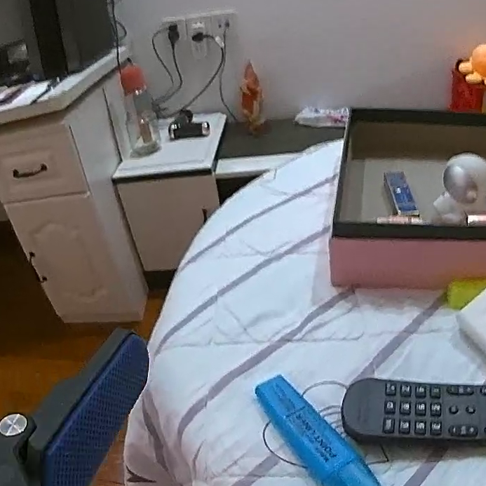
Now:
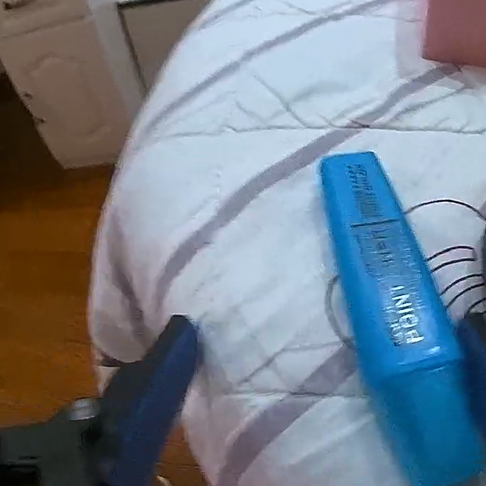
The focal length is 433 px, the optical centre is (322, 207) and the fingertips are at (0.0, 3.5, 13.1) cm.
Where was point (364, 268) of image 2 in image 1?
[286, 417]
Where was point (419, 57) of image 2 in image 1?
[329, 284]
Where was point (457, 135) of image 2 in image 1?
[342, 342]
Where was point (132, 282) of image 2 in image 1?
[160, 426]
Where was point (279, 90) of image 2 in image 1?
[240, 318]
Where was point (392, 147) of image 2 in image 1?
[302, 353]
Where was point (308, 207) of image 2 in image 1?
[255, 390]
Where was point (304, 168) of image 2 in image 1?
[255, 367]
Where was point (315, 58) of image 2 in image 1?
[263, 292]
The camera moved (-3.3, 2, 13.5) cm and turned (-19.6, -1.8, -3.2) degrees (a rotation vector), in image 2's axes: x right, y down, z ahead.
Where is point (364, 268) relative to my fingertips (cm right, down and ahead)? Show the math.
Match in image 1: (286, 417)
Lens distortion: too large to triangulate
Depth by eye ~ 11.3 cm
Right of the camera = (x - centre x) * depth / focal length = (364 - 322) * 11.3 / 433 = 1.1 cm
Down from the camera = (y - centre y) * depth / focal length = (268 - 207) * 11.3 / 433 = 1.6 cm
Offset = (right, down, depth) - fingertips = (1.1, 1.6, 11.3) - (0.0, 3.5, 13.1) = (1.1, -1.9, -1.8) cm
Between the fingers? no
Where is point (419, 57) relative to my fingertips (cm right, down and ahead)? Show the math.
Match in image 1: (329, 284)
Lens distortion: too large to triangulate
Depth by eye ~ 19.7 cm
Right of the camera ~ 4.7 cm
Down from the camera ~ -7.3 cm
Offset = (right, down, depth) - fingertips = (4.7, -7.3, 19.7) - (0.0, 3.5, 13.1) = (4.7, -10.8, 6.6) cm
Between the fingers? no
